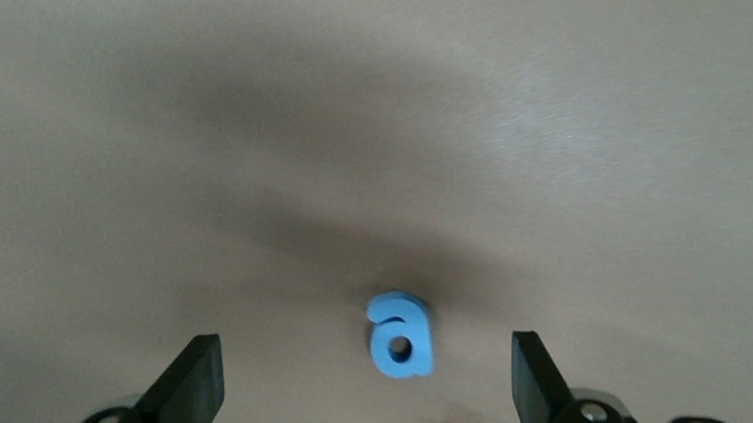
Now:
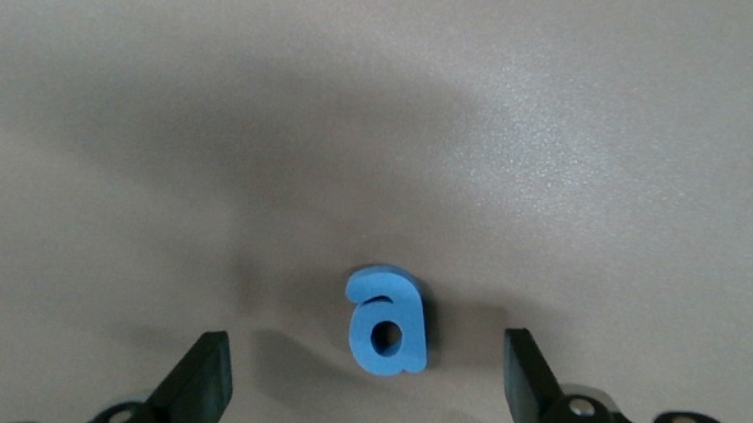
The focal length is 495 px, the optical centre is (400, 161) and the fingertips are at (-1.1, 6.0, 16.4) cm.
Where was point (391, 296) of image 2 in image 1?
[403, 317]
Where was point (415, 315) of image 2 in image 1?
[423, 331]
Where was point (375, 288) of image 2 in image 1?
[390, 311]
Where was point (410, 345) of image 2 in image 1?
[419, 354]
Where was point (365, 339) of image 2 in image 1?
[383, 350]
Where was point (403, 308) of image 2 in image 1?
[413, 326]
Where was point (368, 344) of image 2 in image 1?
[386, 354]
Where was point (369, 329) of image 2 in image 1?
[387, 343]
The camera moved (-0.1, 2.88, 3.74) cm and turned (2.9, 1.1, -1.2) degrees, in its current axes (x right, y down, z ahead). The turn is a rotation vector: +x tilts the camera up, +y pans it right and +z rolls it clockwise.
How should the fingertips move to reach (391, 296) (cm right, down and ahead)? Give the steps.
Match in image 1: (403, 317)
Lens distortion: small
With the camera's turn undone = (403, 317) rotated by (-2.9, -1.1, 1.2) degrees = (390, 345)
Disparity in y = 345 - 296 = 49 px
Pixels from centre = 345 - 161 = 184 px
Depth = (focal length × move down - pixels from centre × move ahead) / disparity = (495 × 2.88 - 184 × 3.74) / 49 = (1425.6 - 688.16) / 49 = 737.44 / 49 = 15.0 cm
Right of the camera = (x - centre x) × depth / focal length = (391 - 400) × 15.0 / 495 = -0.3 cm
Down from the camera = (y - centre y) × depth / focal length = (296 - 161) × 15.0 / 495 = 4.1 cm
Offset = (right, down, depth) - fingertips = (-0.3, 4.1, 15.0) - (-1.1, 6.0, 16.4) = (0.8, -1.9, -1.4) cm
If I closed now, would that point be between the fingertips? no
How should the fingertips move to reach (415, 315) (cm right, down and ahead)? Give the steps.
Match in image 1: (423, 331)
Lens distortion: small
With the camera's turn undone = (423, 331) rotated by (-2.9, -1.1, 1.2) degrees = (410, 360)
Disparity in y = 360 - 315 = 45 px
Pixels from centre = 360 - 161 = 199 px
Depth = (focal length × move down - pixels from centre × move ahead) / disparity = (495 × 2.88 - 199 × 3.74) / 45 = (1425.6 - 744.26) / 45 = 681.34 / 45 = 15.1 cm
Right of the camera = (x - centre x) × depth / focal length = (415 - 400) × 15.1 / 495 = 0.5 cm
Down from the camera = (y - centre y) × depth / focal length = (315 - 161) × 15.1 / 495 = 4.7 cm
Offset = (right, down, depth) - fingertips = (0.5, 4.7, 15.1) - (-1.1, 6.0, 16.4) = (1.6, -1.3, -1.3) cm
If I closed now, would that point be between the fingertips? maybe
